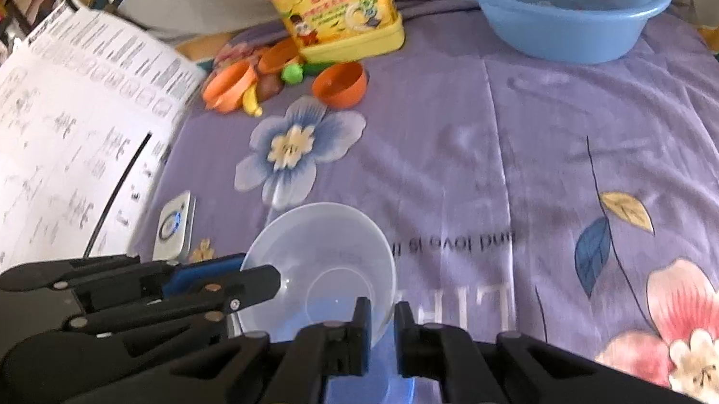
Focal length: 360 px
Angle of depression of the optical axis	50°
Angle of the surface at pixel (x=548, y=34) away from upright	24°
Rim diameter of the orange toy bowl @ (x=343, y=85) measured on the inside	2.3 inches
